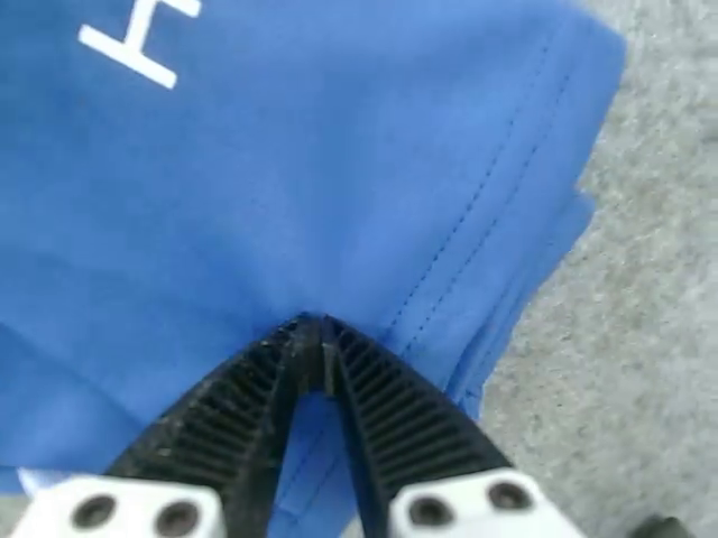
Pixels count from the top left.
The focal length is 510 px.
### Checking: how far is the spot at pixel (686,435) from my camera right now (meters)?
0.155

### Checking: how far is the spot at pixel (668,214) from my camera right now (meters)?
0.135

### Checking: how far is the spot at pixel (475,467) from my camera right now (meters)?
0.085

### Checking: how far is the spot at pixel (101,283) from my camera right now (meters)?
0.119

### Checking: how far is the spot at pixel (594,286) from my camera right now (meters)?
0.138

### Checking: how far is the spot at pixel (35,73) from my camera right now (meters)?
0.106

